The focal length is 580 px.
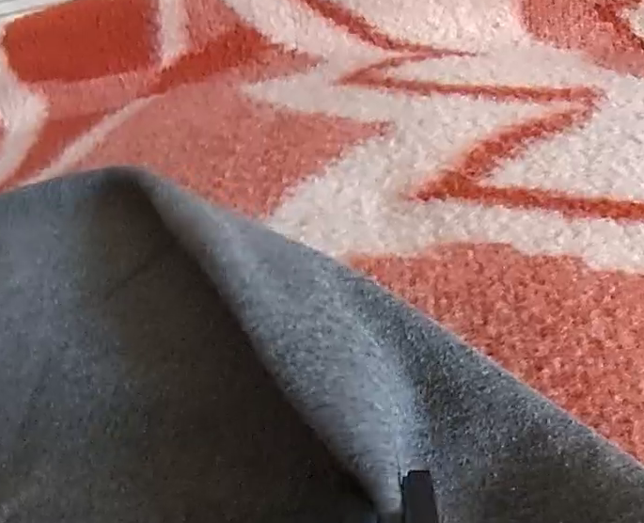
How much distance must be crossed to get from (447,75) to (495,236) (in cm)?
12.1

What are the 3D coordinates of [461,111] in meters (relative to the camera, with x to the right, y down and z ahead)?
(0.061, -0.069, 0.252)

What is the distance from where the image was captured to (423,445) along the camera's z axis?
12.7 cm

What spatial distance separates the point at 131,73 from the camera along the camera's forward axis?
35.7cm

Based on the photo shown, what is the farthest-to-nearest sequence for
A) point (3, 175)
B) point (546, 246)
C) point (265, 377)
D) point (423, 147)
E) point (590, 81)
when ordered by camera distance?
1. point (3, 175)
2. point (590, 81)
3. point (423, 147)
4. point (546, 246)
5. point (265, 377)

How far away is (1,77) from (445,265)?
34.1cm

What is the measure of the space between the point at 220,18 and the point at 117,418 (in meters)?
0.263

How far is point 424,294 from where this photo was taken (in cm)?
18.0

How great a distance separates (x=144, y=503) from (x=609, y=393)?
0.435 ft

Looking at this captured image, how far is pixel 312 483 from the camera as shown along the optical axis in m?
0.135

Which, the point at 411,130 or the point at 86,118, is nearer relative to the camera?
the point at 411,130

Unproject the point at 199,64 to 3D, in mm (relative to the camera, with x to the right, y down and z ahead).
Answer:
(-79, -126, 349)

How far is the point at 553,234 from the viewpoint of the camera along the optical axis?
19.0 centimetres

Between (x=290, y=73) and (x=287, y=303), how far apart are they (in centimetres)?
20.6

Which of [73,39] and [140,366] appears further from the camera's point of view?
[73,39]

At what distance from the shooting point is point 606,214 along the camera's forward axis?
0.195 metres

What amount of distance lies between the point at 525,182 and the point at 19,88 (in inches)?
13.41

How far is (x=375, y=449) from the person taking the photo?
0.375 feet

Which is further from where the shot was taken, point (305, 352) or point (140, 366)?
point (140, 366)

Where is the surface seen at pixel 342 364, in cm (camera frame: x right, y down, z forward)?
(0.5, 2.3, 13.1)

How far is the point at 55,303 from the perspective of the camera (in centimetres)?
19.7

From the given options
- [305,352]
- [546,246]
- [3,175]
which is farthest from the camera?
[3,175]

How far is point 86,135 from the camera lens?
1.025 feet
